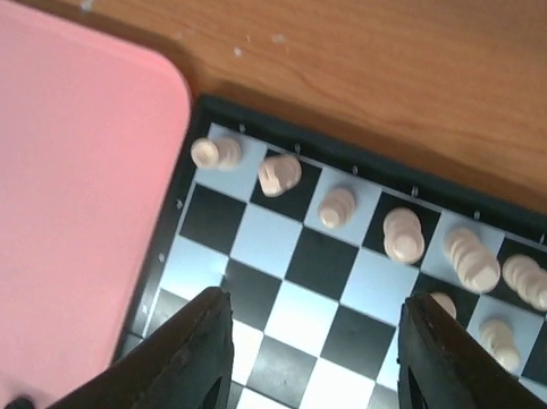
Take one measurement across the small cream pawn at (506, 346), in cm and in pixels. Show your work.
Real size ≈ 2.3 cm
Opposite edges: (484, 324), (519, 359)
Apparent size = sqrt((519 - 484)^2 + (359 - 324)^2) = 49 px
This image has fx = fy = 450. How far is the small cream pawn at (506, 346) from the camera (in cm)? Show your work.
Distance from the camera = focal length * real size / apparent size = 450 * 2.3 / 49 = 21.1 cm
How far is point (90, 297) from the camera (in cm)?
26.7
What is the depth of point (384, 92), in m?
0.239
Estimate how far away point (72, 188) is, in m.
0.268
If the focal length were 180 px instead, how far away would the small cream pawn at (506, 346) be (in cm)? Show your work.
Distance from the camera = focal length * real size / apparent size = 180 * 2.3 / 49 = 8.4 cm
